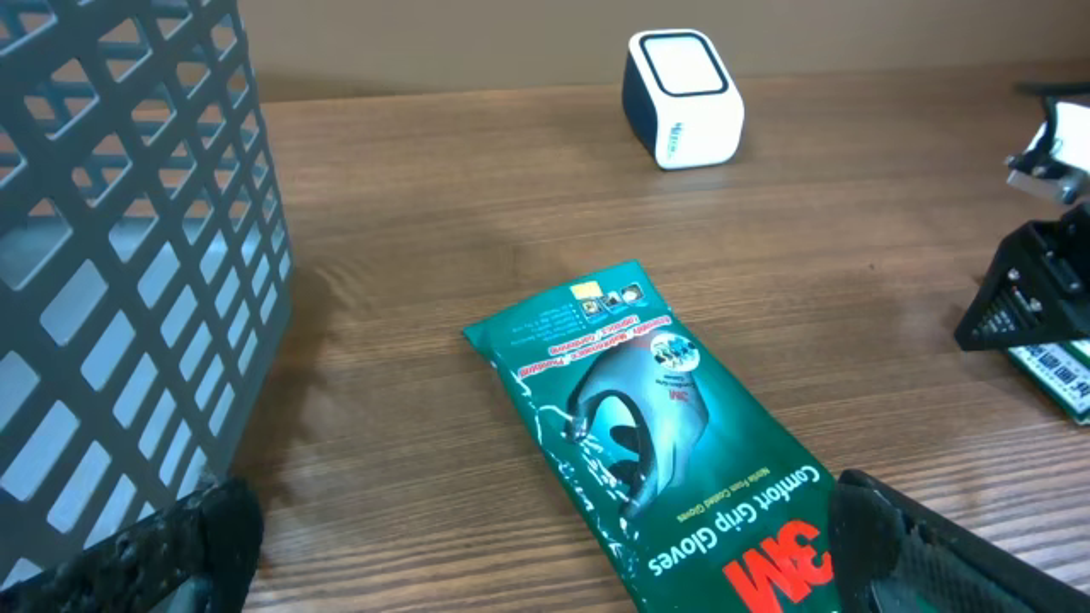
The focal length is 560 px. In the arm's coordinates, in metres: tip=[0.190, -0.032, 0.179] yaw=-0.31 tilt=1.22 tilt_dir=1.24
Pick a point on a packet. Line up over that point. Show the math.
Packet: pixel (699, 487)
Going straight down, the gripper lands: below the picture
Offset right in the picture ≈ 0.087 m
Offset up in the picture ≈ 0.091 m
Picture right, in the arm's axes = (cos(yaw), sin(yaw)) = (cos(-0.31), sin(-0.31)) = (0.952, -0.305)
Picture up, in the arm's axes = (-sin(yaw), cos(yaw)) = (0.305, 0.952)
Move = offset right × picture right + offset up × picture up = 0.087 × (0.952, -0.305) + 0.091 × (0.305, 0.952) = (0.111, 0.060) m
Goal = tip + move = (0.190, -0.032) + (0.111, 0.060) = (0.301, 0.028) m
Length of the move = √(0.111² + 0.060²) = 0.126 m
Lined up to begin with (within 0.02 m)? 0.126 ≥ 0.02, so no
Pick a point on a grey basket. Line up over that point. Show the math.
Grey basket: pixel (145, 254)
Going straight down, the gripper lands: below the picture
Offset right in the picture ≈ -0.140 m
Offset up in the picture ≈ 0.105 m
Picture right, in the arm's axes = (cos(yaw), sin(yaw)) = (cos(-0.31), sin(-0.31)) = (0.952, -0.305)
Picture up, in the arm's axes = (-sin(yaw), cos(yaw)) = (0.305, 0.952)
Move = offset right × picture right + offset up × picture up = -0.140 × (0.952, -0.305) + 0.105 × (0.305, 0.952) = (-0.101, 0.143) m
Goal = tip + move = (0.190, -0.032) + (-0.101, 0.143) = (0.089, 0.111) m
Length of the move = √((-0.101)² + 0.143²) = 0.175 m
Lined up to begin with (within 0.02 m)? 0.175 ≥ 0.02, so no
